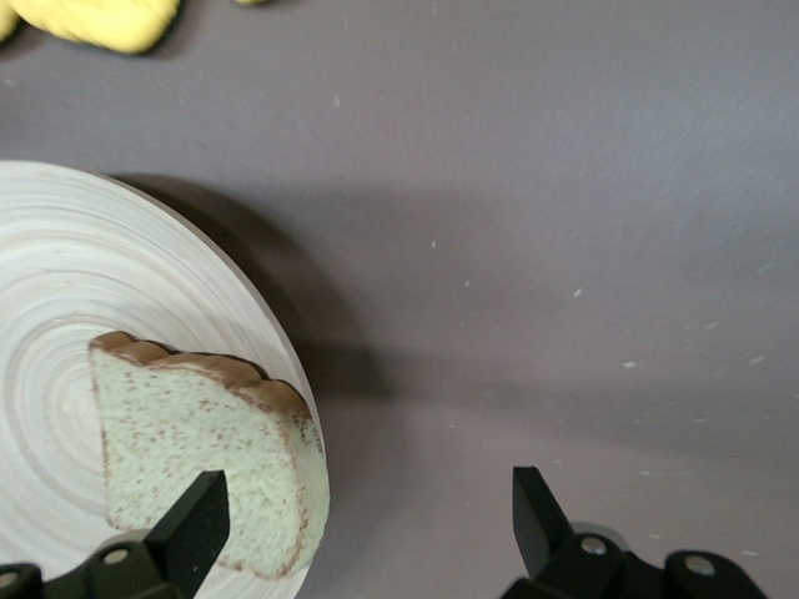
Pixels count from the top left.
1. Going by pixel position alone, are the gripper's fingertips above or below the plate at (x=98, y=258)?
In the shot, the gripper's fingertips are below the plate at (x=98, y=258).
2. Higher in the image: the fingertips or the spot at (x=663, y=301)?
In the image, the spot at (x=663, y=301) appears higher than the fingertips.
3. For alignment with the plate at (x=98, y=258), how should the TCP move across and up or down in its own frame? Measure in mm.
You'd move 146 millimetres to the left and 71 millimetres up.
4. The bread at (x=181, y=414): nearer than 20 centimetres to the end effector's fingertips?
Yes
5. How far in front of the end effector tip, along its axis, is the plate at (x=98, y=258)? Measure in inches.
Looks like 3.7 inches.
